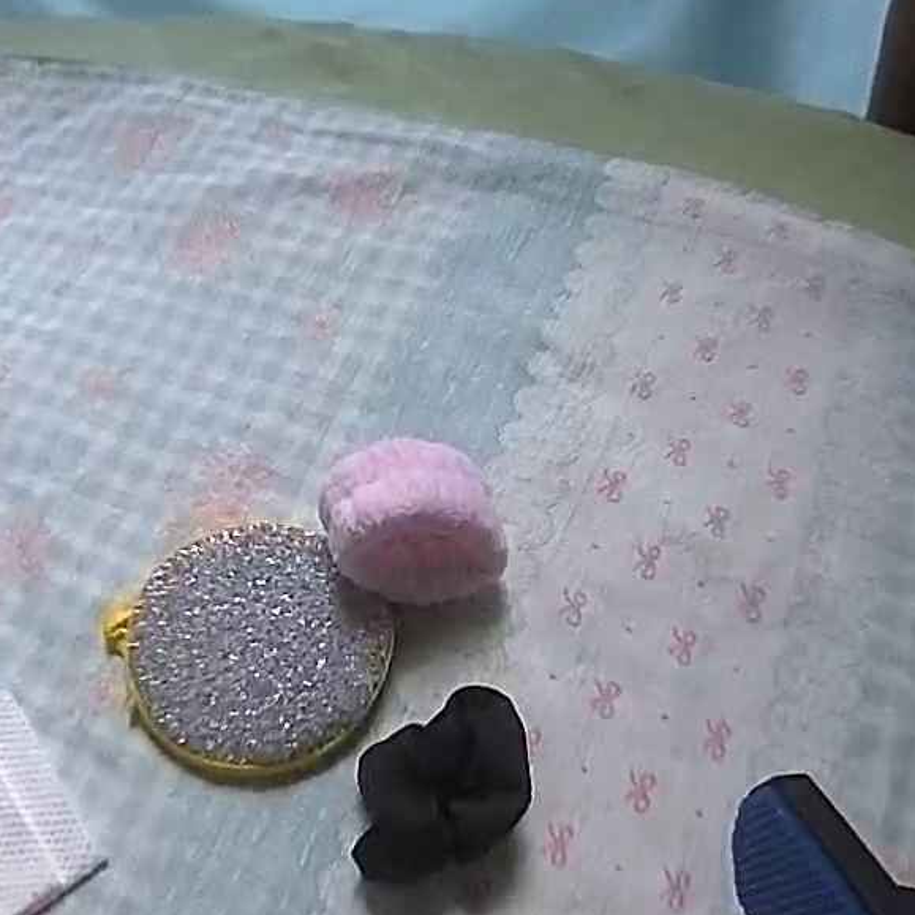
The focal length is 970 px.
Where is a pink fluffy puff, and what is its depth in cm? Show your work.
Pixel: (408, 517)
Endpoints: (383, 442), (437, 602)
Apparent size = sqrt((437 - 383)^2 + (602 - 442)^2) = 169 px
Actual size ≈ 6.6 cm
Depth = focal length * actual size / apparent size = 970 * 6.6 / 169 = 37.9 cm
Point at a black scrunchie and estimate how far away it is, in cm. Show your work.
Pixel: (443, 787)
Endpoints: (354, 848), (525, 736)
Apparent size = sqrt((525 - 354)^2 + (848 - 736)^2) = 204 px
Actual size ≈ 7.2 cm
Depth = focal length * actual size / apparent size = 970 * 7.2 / 204 = 34.2 cm
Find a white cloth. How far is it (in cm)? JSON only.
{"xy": [3, 838], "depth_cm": 36.5}
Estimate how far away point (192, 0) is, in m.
0.919
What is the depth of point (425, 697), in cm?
37.5
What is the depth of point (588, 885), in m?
0.325
